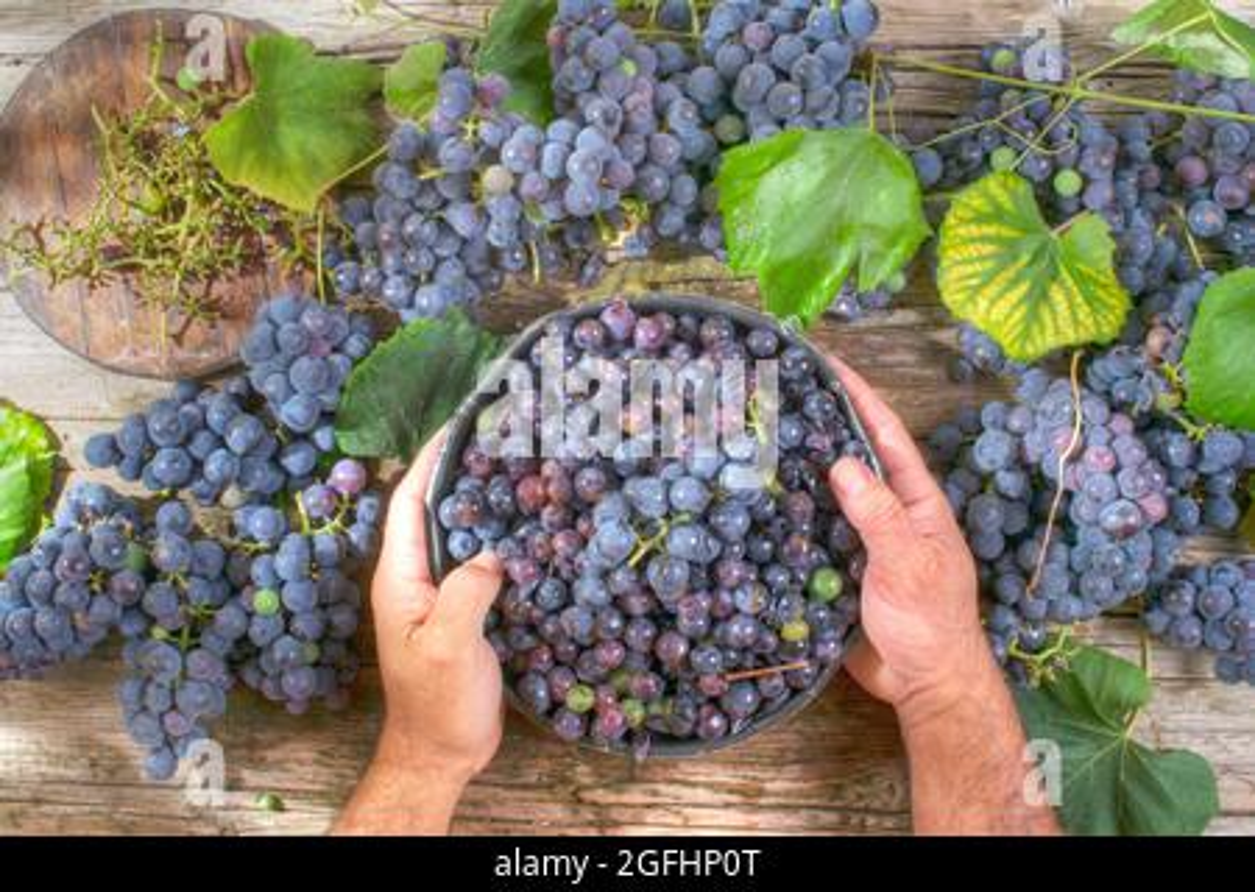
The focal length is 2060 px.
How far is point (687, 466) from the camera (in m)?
1.066
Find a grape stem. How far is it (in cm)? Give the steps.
Location: (1061, 475)
Endpoints: (1033, 595), (1080, 352)
Size in the image = √((1080 - 1033)² + (595 - 352)²) = 248 px
Physical size ≈ 13.6 cm
Depth = focal length × physical size / size in the image = 2060 × 13.6 / 248 = 113.0 cm
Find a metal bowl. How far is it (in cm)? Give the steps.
Location: (483, 400)
Endpoints: (584, 305), (712, 751)
Size in the image = √((712 - 584)² + (751 - 305)²) = 464 px
Physical size ≈ 24.9 cm
Depth = focal length × physical size / size in the image = 2060 × 24.9 / 464 = 110.5 cm
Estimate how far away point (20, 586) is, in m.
1.129
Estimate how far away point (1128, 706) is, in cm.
115.8
